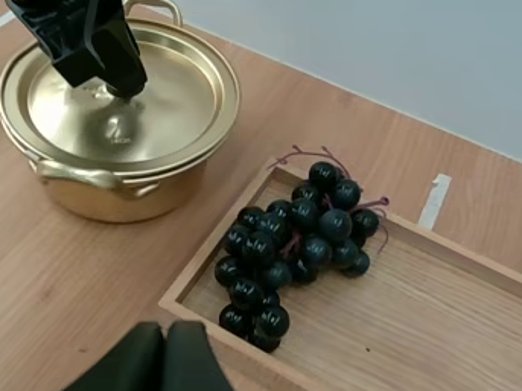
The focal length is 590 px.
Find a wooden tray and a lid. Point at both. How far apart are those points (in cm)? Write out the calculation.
Wooden tray: at (449, 361), depth ≈ 38.1 cm
Lid: at (81, 128), depth ≈ 39.3 cm
Gap in the image plane ≈ 28.5 cm
Depth gap = 39.3 − 38.1 = 1.2 cm
Distance = √(gap in the image plane² + depth gap²) = √(28.5² + 1.2²) = 28.5 cm
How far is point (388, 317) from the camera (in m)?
0.398
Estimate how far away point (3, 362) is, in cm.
35.6
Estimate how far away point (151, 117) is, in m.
0.407
